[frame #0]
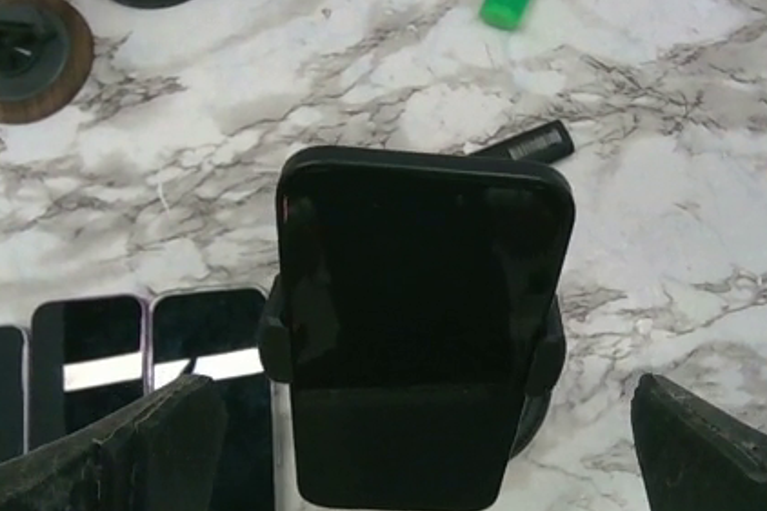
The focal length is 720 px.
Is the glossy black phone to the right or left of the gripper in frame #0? left
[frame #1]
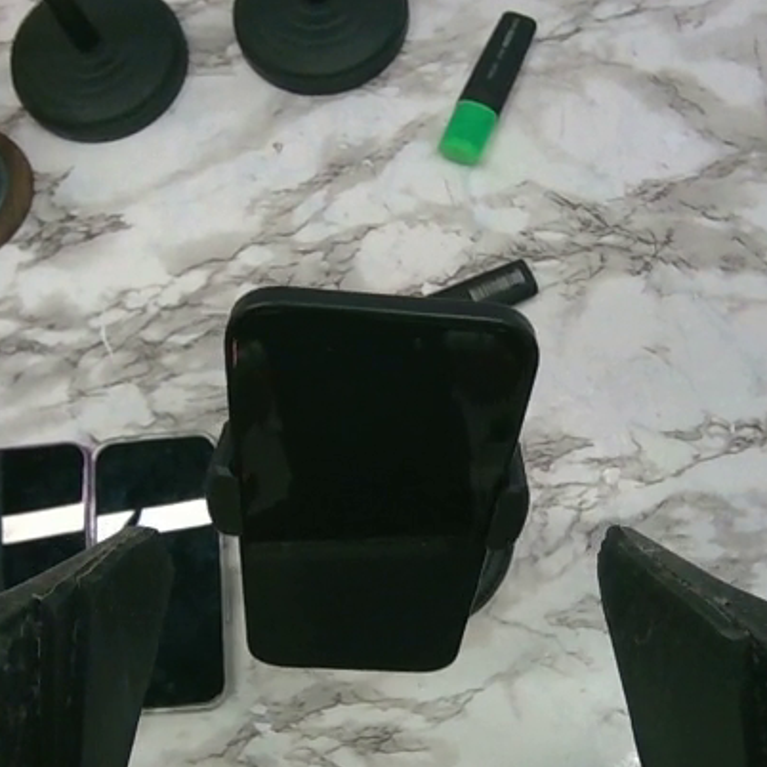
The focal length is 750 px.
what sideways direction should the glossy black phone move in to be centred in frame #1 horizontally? right
